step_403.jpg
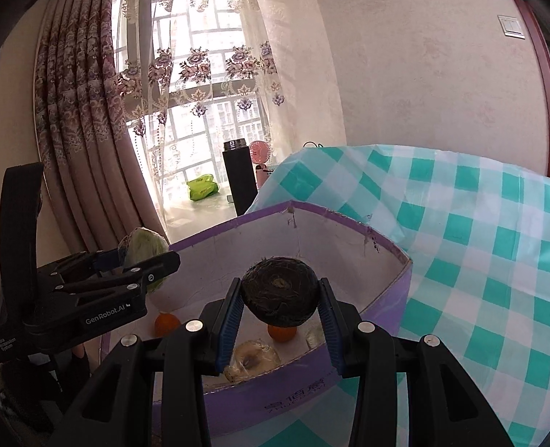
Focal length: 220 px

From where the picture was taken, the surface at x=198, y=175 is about 119.3 centimetres away.
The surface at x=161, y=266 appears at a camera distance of 15.2 centimetres.
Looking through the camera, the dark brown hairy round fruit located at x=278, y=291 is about 10.6 centimetres away.
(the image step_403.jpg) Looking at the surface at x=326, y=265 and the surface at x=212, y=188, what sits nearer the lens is the surface at x=326, y=265.
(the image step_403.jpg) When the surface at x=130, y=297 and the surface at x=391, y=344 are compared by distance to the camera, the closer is the surface at x=391, y=344.
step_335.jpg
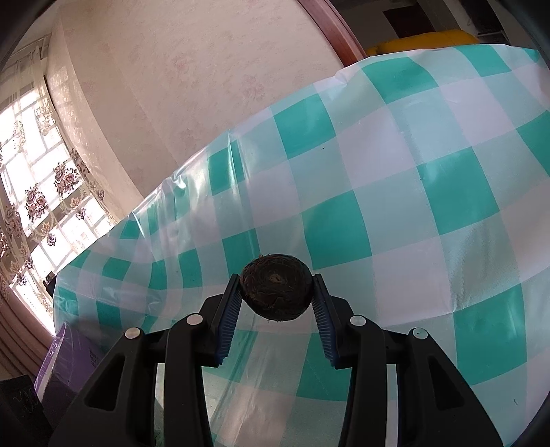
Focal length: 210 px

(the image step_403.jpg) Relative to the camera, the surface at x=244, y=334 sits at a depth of 28.2 centimetres.
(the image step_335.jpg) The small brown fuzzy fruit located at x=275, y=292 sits 10.5 centimetres from the camera.
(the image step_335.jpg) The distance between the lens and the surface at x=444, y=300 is 10.7 centimetres.
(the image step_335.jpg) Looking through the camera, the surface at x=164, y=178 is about 79.3 centimetres away.
